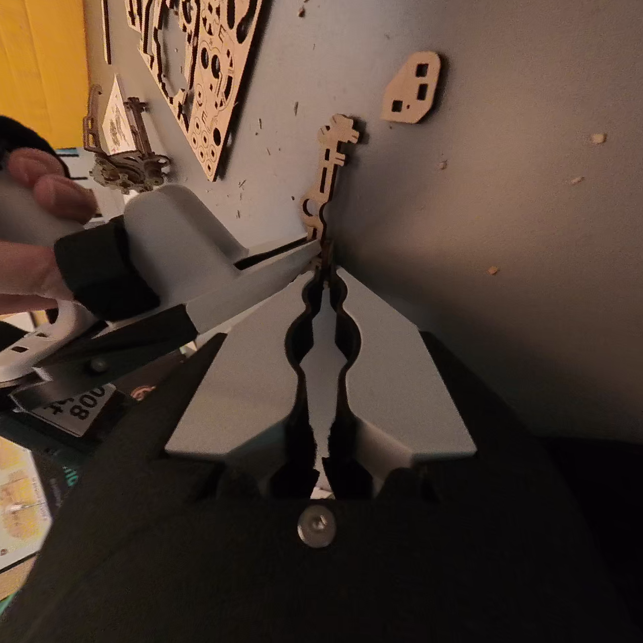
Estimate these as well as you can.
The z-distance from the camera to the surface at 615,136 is 6.8 centimeters.
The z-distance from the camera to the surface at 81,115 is 45.3 centimeters.
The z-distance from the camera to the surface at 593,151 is 7.2 centimeters.
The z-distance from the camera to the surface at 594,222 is 7.6 centimeters.
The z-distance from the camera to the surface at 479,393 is 7.7 centimeters.
